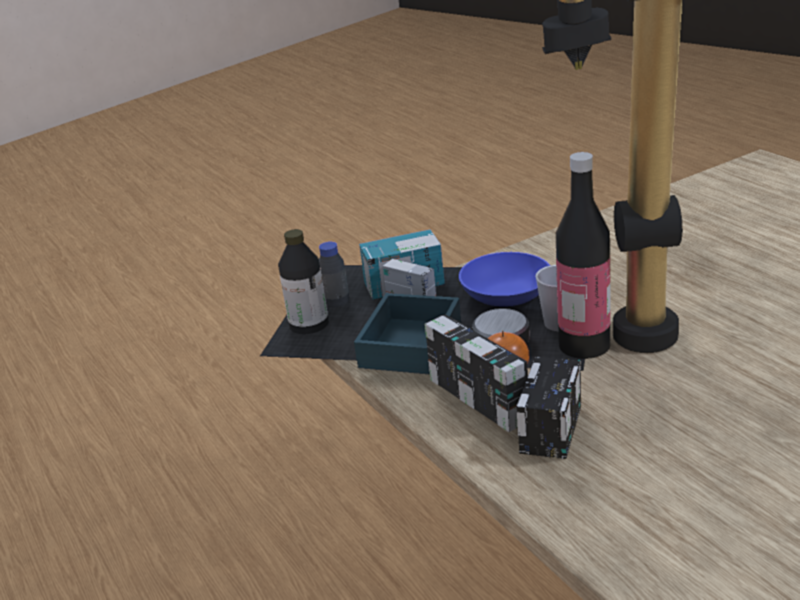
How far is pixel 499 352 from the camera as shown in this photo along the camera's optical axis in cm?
132.6

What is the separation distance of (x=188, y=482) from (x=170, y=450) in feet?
0.471

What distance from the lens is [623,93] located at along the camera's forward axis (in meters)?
4.299

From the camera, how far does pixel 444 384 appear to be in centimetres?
142.9

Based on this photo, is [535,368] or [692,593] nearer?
[692,593]

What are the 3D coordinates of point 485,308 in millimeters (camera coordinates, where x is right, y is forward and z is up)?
(139, 1623, -14)

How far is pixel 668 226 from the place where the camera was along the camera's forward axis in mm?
1373

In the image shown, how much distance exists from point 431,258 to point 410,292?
8.7 cm

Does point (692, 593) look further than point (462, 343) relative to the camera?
No

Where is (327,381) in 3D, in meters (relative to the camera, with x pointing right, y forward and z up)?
(-0.187, 2.584, -0.210)

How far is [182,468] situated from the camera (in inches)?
91.66

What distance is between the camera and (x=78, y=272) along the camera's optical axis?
3.311m

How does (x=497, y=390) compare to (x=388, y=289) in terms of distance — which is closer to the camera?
(x=497, y=390)

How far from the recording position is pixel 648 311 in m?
1.446

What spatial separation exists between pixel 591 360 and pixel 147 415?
1428 millimetres

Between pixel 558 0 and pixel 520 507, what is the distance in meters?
0.932

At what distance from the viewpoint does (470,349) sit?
1340mm
